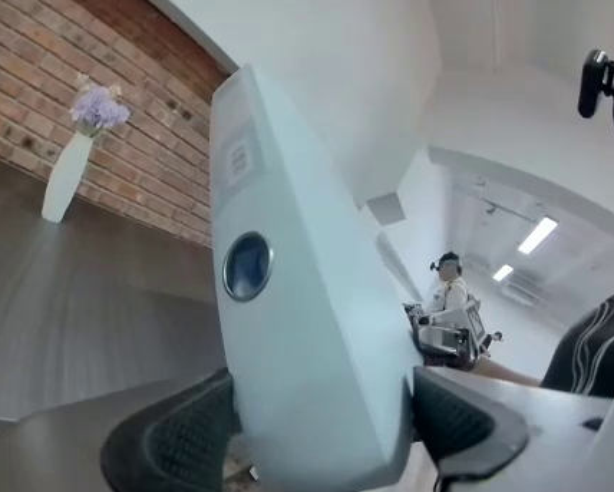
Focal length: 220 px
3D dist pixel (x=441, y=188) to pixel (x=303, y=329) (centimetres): 324.8
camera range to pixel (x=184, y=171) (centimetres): 83.9
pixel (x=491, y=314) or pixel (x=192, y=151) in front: pixel (x=192, y=151)
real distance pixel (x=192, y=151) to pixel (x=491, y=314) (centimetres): 670.6
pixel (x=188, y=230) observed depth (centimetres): 94.5
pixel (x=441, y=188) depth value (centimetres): 263.1
